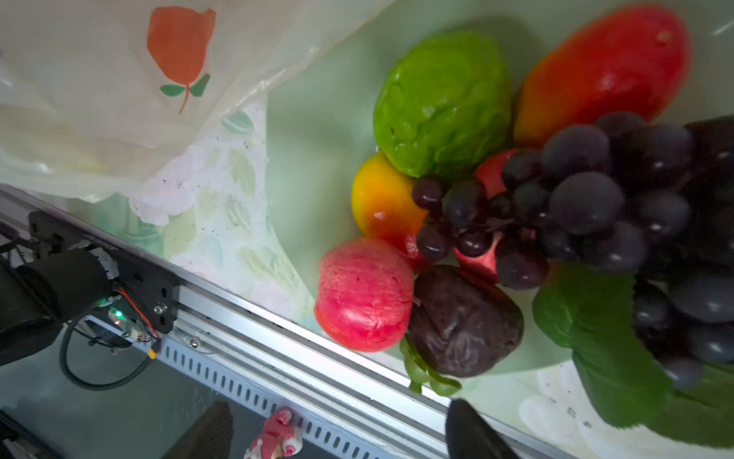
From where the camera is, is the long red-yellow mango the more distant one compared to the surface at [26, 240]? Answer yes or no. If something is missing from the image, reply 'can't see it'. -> no
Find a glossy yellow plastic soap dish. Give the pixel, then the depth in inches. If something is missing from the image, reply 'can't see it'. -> can't see it
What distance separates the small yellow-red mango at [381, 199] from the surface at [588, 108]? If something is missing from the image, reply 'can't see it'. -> I get 3.9 in.
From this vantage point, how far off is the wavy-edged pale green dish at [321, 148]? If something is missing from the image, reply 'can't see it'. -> Its depth is about 7.5 in.
